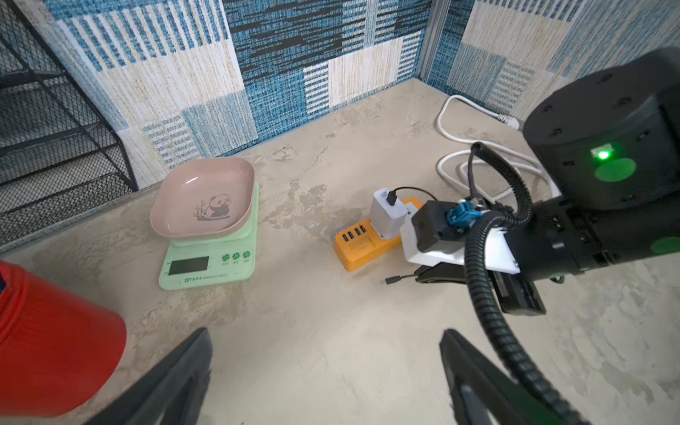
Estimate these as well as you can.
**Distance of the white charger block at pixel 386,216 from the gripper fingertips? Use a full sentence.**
The white charger block at pixel 386,216 is located 24.7 cm from the end effector's fingertips.

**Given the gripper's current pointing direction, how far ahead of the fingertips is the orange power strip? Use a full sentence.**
Depth-wise, along the approach, the orange power strip lies in front of the fingers by 21.9 cm.

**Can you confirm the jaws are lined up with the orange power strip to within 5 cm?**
no

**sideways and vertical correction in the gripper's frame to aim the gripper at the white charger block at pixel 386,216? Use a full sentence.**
In the gripper's own frame, pointing the fingers straight at the white charger block at pixel 386,216 calls for a shift of 7.8 cm to the right and 7.1 cm down.

